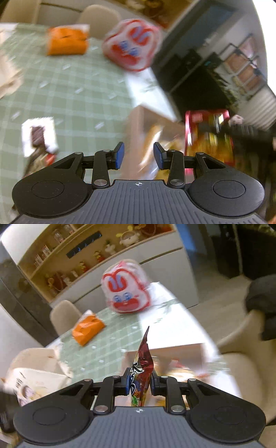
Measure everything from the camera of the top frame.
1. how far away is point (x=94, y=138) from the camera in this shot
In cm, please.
26.3 cm or so.
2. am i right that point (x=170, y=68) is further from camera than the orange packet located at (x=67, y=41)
Yes
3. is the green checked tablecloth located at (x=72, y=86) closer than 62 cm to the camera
Yes
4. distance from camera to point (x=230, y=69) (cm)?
Roughly 226.3 cm.
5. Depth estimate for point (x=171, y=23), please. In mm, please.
It's roughly 1126 mm from the lens.
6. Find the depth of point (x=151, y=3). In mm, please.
The camera is 1073 mm from point (x=151, y=3).
